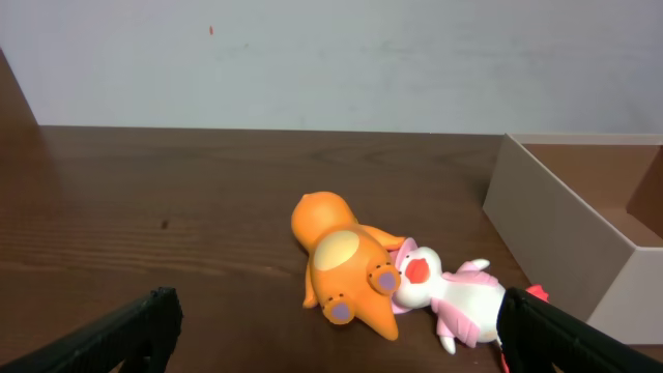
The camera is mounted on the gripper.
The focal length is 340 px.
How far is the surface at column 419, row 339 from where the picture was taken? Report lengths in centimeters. ~26.8 centimeters
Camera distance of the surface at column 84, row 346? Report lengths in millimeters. ~63 millimeters
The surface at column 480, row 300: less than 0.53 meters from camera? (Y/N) Y
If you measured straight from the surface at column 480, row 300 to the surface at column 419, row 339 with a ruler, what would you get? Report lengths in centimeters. ~5.8 centimeters
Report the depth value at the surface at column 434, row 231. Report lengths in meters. ~0.381 meters
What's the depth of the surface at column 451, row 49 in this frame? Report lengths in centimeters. ~53.6 centimeters
